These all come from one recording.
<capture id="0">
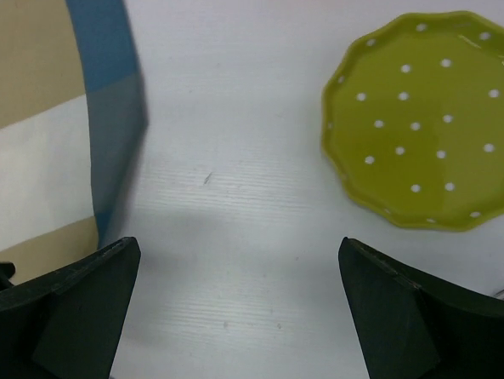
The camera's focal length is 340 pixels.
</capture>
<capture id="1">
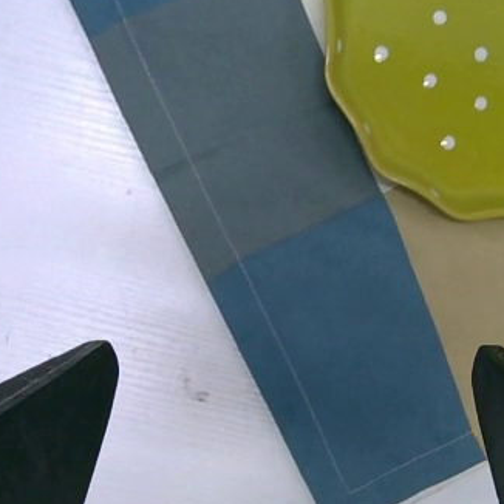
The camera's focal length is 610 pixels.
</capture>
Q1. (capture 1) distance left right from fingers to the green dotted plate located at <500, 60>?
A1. right: 10.5 cm

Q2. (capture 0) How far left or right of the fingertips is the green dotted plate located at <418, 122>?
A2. right: 16.6 cm

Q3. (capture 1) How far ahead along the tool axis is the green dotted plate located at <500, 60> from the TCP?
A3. 22.2 cm

